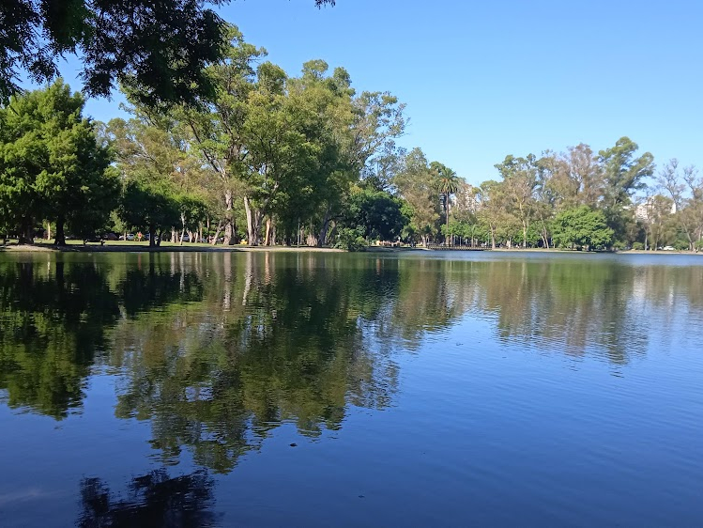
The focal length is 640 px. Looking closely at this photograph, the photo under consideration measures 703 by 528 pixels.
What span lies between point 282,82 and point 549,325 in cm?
6067

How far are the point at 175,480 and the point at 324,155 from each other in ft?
229

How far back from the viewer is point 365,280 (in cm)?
3371

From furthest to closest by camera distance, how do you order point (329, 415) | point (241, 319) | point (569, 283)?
point (569, 283)
point (241, 319)
point (329, 415)

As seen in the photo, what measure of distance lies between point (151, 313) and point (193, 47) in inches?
375

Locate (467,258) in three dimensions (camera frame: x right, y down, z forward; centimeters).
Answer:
(1362, -60, 7395)

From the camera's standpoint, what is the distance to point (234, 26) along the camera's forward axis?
209ft

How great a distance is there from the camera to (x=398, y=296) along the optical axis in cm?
2580

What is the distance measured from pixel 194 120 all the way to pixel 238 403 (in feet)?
211

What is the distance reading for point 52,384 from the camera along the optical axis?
10.2 meters

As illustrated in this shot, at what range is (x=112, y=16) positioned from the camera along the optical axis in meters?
10.8

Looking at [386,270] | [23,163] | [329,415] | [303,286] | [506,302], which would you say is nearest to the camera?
[329,415]

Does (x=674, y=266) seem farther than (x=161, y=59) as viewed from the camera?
Yes

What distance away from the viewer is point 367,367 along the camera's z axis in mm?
12183

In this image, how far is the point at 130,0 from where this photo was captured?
10.4 m

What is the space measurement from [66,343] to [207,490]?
339 inches

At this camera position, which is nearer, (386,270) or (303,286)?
(303,286)

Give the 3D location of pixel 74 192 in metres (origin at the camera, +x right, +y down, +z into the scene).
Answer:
(-24.37, -6.32, 56.73)

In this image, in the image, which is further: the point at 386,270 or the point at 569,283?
the point at 386,270

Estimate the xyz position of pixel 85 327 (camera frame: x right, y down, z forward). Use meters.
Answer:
(-6.49, 1.55, 15.75)

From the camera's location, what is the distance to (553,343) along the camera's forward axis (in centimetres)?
1561

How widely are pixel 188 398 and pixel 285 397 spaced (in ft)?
4.70

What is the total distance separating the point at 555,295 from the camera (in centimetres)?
2800
